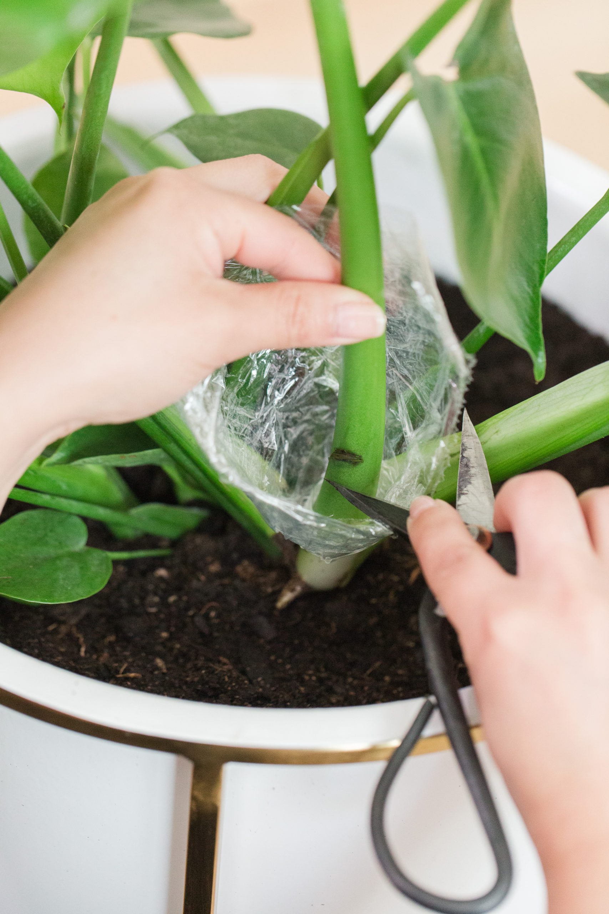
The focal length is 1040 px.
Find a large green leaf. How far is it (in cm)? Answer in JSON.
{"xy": [247, 134], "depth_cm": 47.0}
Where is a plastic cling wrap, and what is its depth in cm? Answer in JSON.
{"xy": [302, 401], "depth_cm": 48.5}
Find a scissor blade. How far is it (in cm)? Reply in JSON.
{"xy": [474, 480], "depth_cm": 41.4}
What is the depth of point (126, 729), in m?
0.390
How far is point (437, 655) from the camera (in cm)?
35.5
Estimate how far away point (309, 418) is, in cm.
49.2
